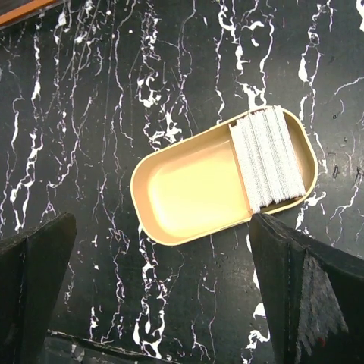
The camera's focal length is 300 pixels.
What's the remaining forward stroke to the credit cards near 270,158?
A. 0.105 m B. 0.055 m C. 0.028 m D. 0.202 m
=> A
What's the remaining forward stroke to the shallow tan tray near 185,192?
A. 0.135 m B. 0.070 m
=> A
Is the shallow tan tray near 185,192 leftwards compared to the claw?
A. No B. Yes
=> A
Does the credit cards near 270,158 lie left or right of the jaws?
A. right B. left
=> A
